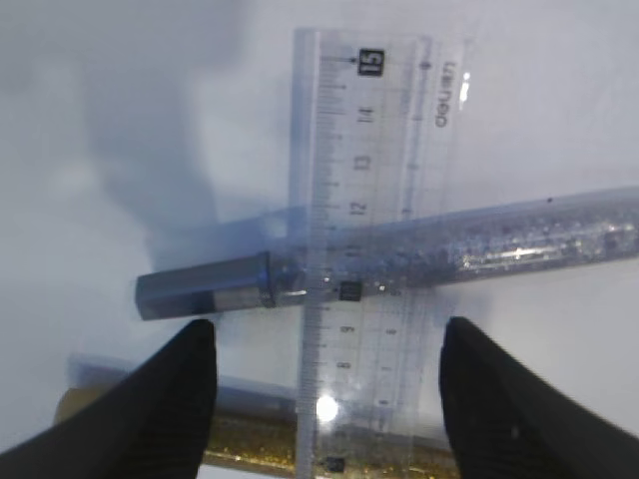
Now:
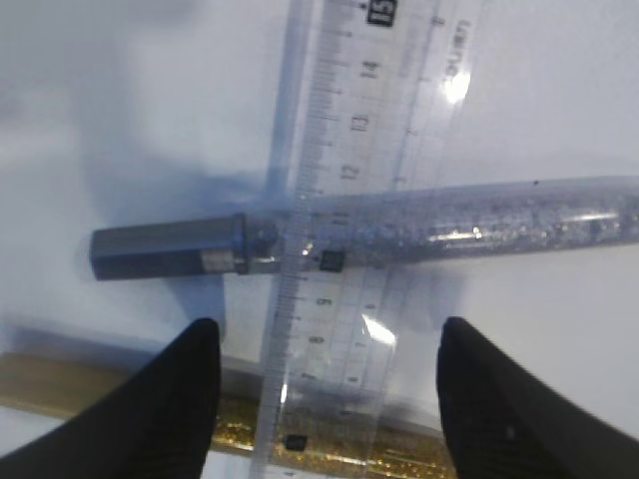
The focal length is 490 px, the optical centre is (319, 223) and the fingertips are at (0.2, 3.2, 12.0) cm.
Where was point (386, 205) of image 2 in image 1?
[396, 235]
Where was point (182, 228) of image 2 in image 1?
[213, 269]
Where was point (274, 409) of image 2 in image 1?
[310, 433]
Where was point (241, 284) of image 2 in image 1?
[273, 317]
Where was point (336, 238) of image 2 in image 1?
[352, 269]
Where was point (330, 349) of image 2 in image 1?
[358, 374]
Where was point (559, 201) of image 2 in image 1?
[570, 217]
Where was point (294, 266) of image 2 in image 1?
[315, 298]
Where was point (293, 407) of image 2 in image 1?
[328, 431]
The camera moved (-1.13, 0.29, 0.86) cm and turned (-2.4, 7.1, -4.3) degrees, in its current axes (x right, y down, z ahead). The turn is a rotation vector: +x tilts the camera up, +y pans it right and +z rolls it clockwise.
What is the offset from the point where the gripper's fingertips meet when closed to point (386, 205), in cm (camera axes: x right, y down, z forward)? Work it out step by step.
In image 1: (396, 235)
Lens distortion: small
Without the rotation = (396, 235) rotated by (2.4, -7.1, 4.3) degrees = (334, 218)
Shift in x = 334 − 386 = -52 px
Pixels from centre = 334 − 319 = 15 px
Depth = (focal length × move right − pixels from centre × move ahead) ÷ shift = (490 × (-1.13) − 15 × 0.86) ÷ (-52) = (-553.7 − 12.9) ÷ (-52) = -566.6 ÷ (-52) = 10.9 cm
Right of the camera = (x − centre x) × depth ÷ focal length = (386 − 319) × 10.9 ÷ 490 = 1.5 cm
Down from the camera = (y − centre y) × depth ÷ focal length = (205 − 223) × 10.9 ÷ 490 = -0.4 cm
From the fingertips = (right, down, depth) − fingertips = (1.5, -0.4, 10.9) − (0.2, 3.2, 12.0) = (1.3, -3.6, -1.1) cm
Between the fingers? no
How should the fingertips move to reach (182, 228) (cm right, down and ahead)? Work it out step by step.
In image 1: (213, 269)
Lens distortion: small
Without the rotation = (213, 269) rotated by (2.4, -7.1, 4.3) degrees = (145, 239)
Shift in x = 145 − 182 = -37 px
Pixels from centre = 145 − 319 = -174 px
Depth = (focal length × move right − pixels from centre × move ahead) ÷ shift = (490 × (-1.13) − (-174) × 0.86) ÷ (-37) = (-553.7 − (-149.64)) ÷ (-37) = -404.06 ÷ (-37) = 10.9 cm
Right of the camera = (x − centre x) × depth ÷ focal length = (182 − 319) × 10.9 ÷ 490 = -3.0 cm
Down from the camera = (y − centre y) × depth ÷ focal length = (228 − 223) × 10.9 ÷ 490 = 0.1 cm
From the fingertips = (right, down, depth) − fingertips = (-3.0, 0.1, 10.9) − (0.2, 3.2, 12.0) = (-3.2, -3.1, -1.1) cm
Between the fingers? no
